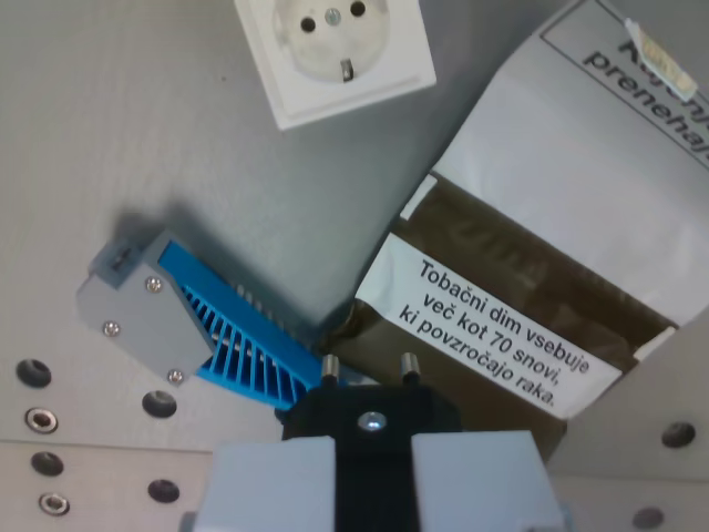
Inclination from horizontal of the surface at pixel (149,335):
1 degree
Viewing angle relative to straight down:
25 degrees
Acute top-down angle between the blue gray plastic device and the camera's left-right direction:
44 degrees
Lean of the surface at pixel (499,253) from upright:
88 degrees
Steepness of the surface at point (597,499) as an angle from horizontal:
0 degrees
